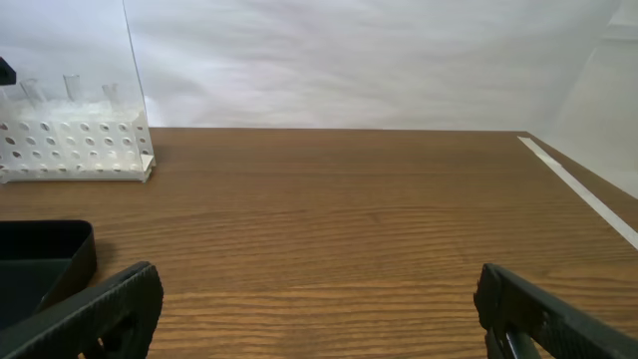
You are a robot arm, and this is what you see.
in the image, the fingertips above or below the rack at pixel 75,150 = below
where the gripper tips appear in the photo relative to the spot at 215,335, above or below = above
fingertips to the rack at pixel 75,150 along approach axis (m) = 0.274
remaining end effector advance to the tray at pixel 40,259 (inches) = 5.2
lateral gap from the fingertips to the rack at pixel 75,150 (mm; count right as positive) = -326
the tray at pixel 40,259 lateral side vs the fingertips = left
